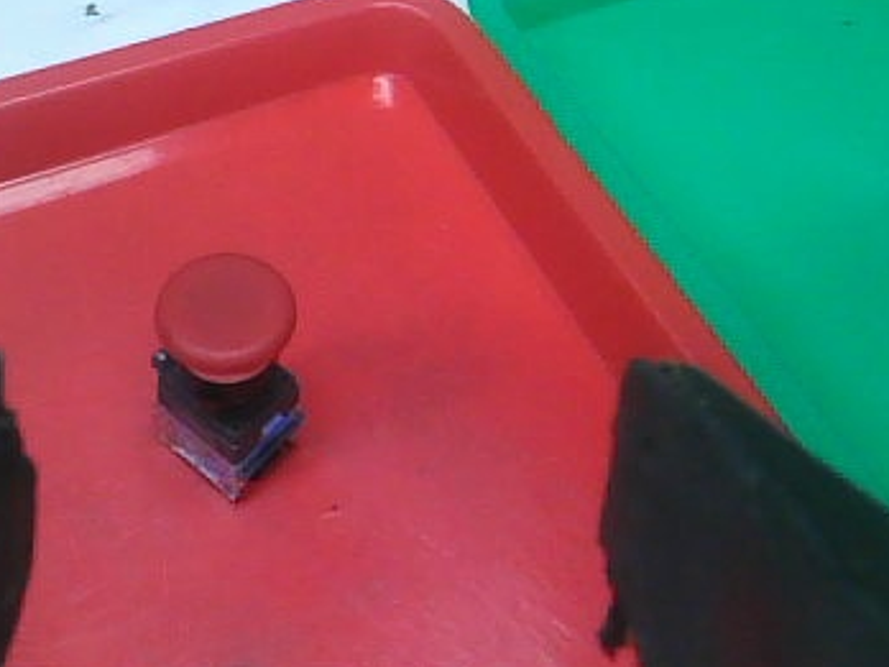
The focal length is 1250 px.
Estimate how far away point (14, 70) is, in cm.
49.9
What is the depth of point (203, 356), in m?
0.328
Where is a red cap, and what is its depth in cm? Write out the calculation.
Position in the image: (226, 313)
Opposite edges: (179, 360), (271, 268)
Size in pixels = √((271 − 179)² + (360 − 268)²) = 130 px
Physical size ≈ 3.6 cm
Depth = focal length × physical size / size in pixels = 1250 × 3.6 / 130 = 34.6 cm
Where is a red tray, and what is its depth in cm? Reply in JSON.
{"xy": [364, 635], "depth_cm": 35.7}
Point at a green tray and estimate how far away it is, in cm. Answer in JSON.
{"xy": [851, 85], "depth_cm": 51.6}
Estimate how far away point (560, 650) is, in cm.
35.7
